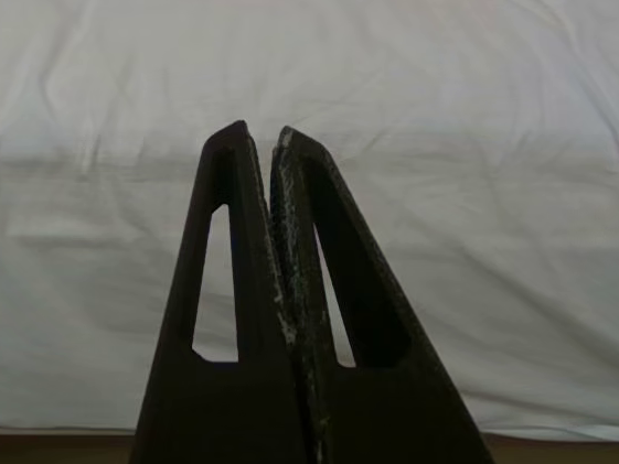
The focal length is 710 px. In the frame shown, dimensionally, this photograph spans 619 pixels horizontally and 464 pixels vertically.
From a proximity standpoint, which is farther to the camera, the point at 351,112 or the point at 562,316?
the point at 562,316

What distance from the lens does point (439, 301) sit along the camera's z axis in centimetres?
44.7

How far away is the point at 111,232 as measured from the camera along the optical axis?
0.401 m

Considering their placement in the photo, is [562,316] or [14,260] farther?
[562,316]

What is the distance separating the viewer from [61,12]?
43.2 cm

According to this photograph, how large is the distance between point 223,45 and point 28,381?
25.4 centimetres

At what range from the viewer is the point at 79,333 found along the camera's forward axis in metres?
0.442

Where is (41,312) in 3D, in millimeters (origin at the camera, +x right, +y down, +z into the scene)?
(-167, 50, 430)

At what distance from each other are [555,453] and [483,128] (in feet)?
0.970

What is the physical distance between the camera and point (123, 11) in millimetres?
433

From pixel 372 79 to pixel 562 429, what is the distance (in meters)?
0.290

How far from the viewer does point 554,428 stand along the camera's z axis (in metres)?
0.528

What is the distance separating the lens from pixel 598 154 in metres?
0.415

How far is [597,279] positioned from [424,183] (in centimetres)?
12.3

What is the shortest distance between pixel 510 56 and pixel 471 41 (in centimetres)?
2.3

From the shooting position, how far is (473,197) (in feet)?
1.357

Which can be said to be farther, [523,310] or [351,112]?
[523,310]

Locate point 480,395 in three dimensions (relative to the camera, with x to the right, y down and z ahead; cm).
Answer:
(11.0, 10.8, 50.3)

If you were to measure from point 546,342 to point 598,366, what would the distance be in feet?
0.137

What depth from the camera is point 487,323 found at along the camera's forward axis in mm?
459

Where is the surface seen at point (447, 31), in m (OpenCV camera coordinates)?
(0.080, -0.119, 0.430)
